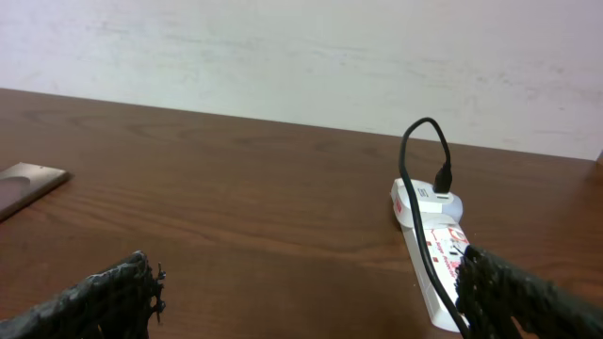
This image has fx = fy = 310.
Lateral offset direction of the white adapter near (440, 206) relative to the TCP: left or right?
Right, no doubt.
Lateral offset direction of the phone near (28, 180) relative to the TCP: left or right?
Left, no doubt.
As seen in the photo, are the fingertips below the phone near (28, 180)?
Yes.
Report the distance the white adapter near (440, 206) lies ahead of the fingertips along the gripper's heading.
It's 214 mm.
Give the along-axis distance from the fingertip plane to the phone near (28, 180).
About 262 mm.
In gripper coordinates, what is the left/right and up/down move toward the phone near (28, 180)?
To center the phone near (28, 180) on the tool axis, the gripper moves 338 mm left and 99 mm down.
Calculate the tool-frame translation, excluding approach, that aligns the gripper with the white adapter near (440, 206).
The gripper should go 153 mm right and 105 mm down.
